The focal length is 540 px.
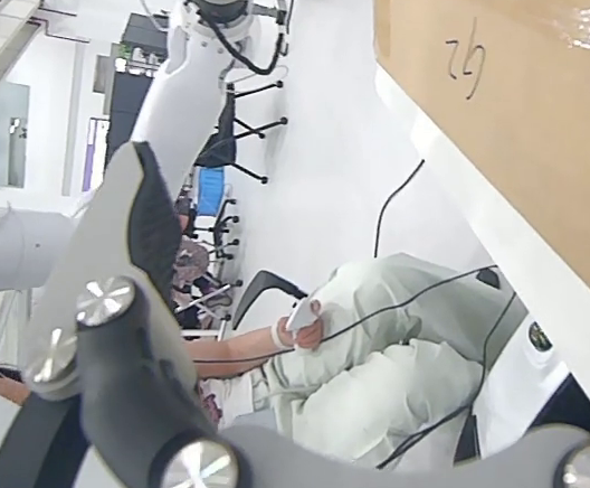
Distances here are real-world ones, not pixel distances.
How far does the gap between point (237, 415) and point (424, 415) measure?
449 millimetres

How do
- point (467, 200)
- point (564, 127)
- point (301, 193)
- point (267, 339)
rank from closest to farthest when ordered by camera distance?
1. point (564, 127)
2. point (467, 200)
3. point (267, 339)
4. point (301, 193)

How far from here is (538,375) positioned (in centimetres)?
80.0

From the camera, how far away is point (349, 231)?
257.7 cm

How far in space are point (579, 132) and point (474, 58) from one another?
0.09 meters

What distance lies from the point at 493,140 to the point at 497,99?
0.02 meters

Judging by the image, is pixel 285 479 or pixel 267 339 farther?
pixel 267 339

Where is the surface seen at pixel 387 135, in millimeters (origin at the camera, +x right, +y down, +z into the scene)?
(370, -454, 2275)

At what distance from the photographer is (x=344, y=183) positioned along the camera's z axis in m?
2.70

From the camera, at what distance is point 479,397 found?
0.97 metres

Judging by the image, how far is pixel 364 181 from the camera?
2463 mm

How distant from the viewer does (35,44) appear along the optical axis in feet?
18.50

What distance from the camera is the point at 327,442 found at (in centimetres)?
109.3

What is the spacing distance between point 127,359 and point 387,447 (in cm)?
101.5

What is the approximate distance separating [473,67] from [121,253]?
0.21m

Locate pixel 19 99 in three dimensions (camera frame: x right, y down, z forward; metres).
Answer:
(-2.769, -1.466, 5.782)

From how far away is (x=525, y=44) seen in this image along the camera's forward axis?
0.20 meters

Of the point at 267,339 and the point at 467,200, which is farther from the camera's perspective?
the point at 267,339

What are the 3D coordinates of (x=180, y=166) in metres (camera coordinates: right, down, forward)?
(-0.138, -0.093, 0.671)

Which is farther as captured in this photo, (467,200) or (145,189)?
(467,200)

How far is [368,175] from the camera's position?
2.44 m

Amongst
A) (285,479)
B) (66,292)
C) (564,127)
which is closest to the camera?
(285,479)
